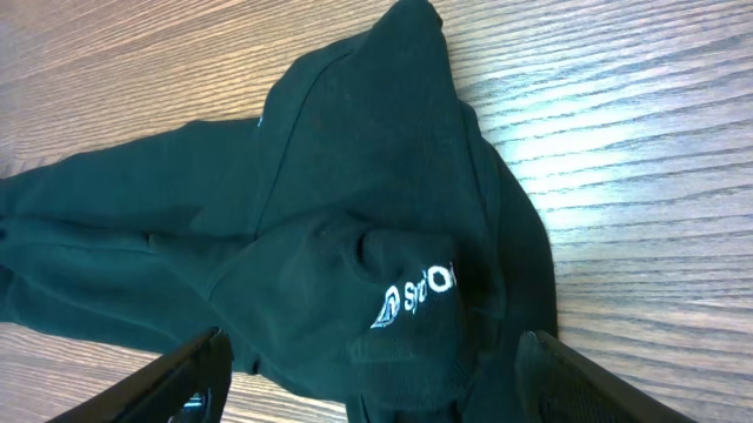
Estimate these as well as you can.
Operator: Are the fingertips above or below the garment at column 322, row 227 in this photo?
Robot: below
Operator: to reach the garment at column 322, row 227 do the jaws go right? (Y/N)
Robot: N
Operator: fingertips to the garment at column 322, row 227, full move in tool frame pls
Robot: left: 28 mm; down: 23 mm; forward: 111 mm
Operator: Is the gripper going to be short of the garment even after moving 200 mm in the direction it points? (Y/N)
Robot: N
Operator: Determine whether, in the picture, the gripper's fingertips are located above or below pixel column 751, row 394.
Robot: above
